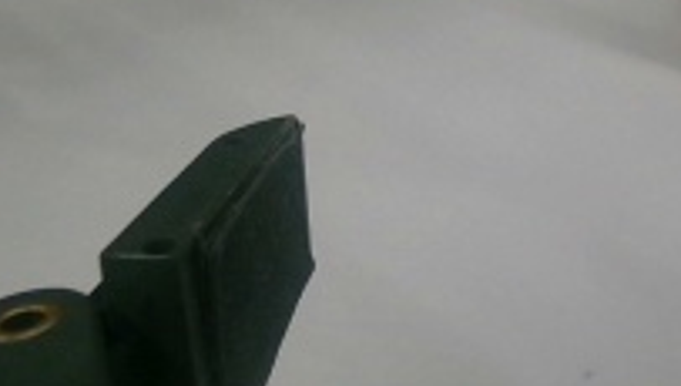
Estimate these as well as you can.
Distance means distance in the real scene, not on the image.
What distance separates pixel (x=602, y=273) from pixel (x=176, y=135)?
Approximately 0.145 m
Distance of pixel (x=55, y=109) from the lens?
Approximately 0.277 m
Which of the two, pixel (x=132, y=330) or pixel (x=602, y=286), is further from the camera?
Pixel (x=602, y=286)
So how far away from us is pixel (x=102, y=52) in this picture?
Approximately 0.301 m
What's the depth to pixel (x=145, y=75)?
Approximately 0.283 m
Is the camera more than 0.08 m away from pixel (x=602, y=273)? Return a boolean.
True
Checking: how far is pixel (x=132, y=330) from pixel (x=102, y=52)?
Approximately 0.247 m
